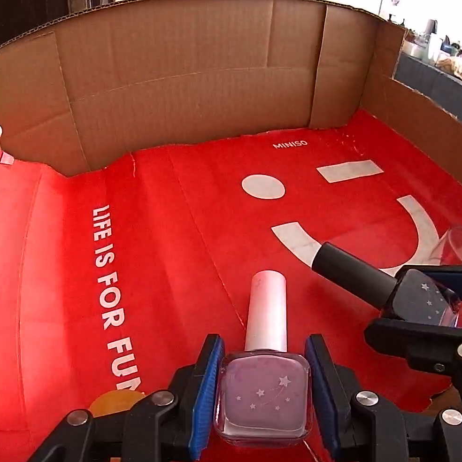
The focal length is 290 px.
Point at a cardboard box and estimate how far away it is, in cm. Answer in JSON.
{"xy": [94, 87], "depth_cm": 15.4}
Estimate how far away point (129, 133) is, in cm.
19.9
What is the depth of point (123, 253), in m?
0.16
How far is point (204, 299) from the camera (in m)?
0.14
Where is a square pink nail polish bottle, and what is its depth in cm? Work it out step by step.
Location: (264, 383)
Endpoints: (224, 358), (304, 358)
Span in pixels = 304 − 224 = 80 px
Physical span ≈ 2.9 cm
Depth = focal length × physical span / span in pixels = 290 × 2.9 / 80 = 10.5 cm
